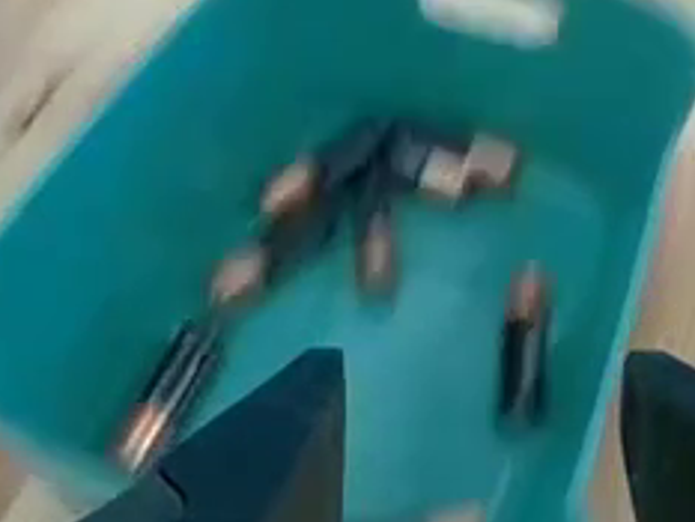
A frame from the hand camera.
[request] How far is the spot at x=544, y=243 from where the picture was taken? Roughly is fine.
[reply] 33 cm or so.
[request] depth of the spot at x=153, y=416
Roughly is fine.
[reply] The camera is 27 cm from the spot at x=153, y=416.
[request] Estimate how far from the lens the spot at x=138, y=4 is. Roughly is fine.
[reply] Looks like 42 cm.
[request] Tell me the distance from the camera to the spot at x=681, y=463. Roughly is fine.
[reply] Close to 9 cm.
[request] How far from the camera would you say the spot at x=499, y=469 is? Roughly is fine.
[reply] The camera is 27 cm from the spot at x=499, y=469.
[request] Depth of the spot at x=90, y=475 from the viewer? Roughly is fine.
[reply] It's 19 cm away.
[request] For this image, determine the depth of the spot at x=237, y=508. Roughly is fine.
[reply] It's roughly 7 cm from the lens.
